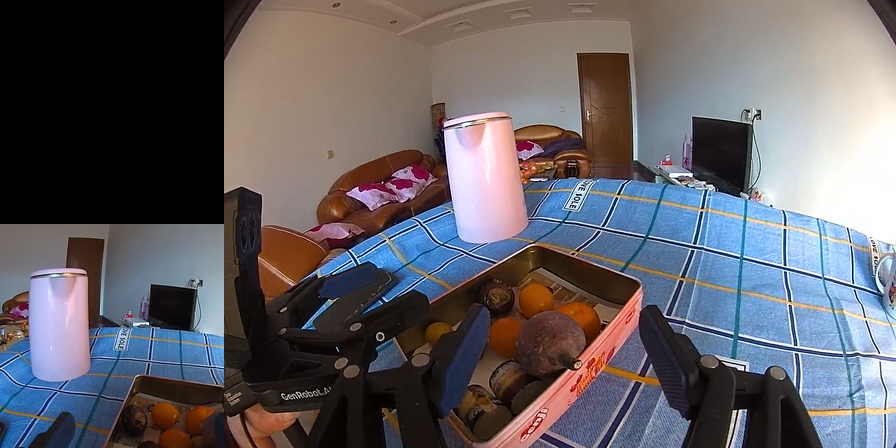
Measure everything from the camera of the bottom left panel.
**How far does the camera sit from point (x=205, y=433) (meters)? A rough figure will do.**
0.15

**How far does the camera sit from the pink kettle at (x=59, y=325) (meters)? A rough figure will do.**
0.33

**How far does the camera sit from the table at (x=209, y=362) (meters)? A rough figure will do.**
0.41

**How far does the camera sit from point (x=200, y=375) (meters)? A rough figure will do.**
0.37

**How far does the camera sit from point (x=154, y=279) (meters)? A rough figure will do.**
2.44

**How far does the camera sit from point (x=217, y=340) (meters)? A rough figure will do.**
0.46

